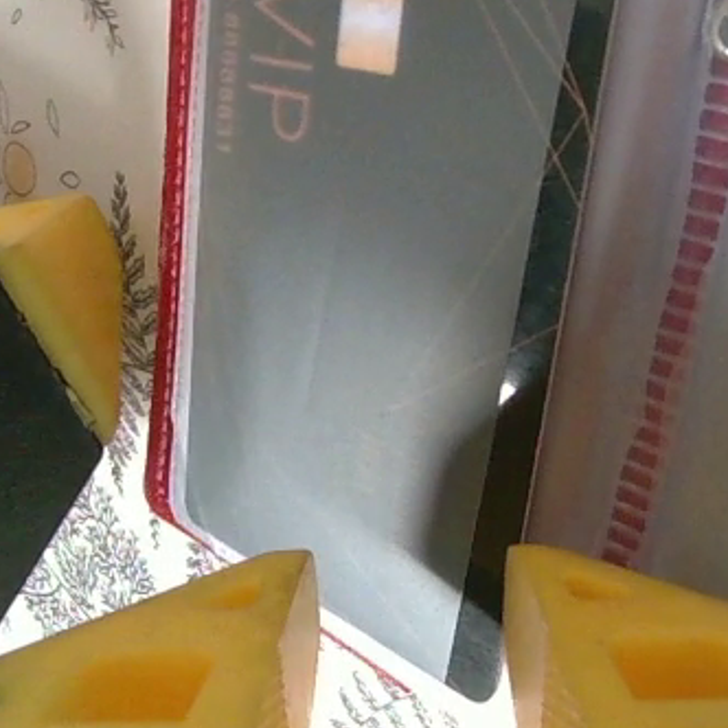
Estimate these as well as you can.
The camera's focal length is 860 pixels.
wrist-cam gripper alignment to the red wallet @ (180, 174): 0.033 m left; 0.030 m up.
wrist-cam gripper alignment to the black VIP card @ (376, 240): 0.004 m left; 0.031 m up.
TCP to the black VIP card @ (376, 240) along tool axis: 0.023 m.
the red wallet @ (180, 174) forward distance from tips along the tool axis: 0.049 m.
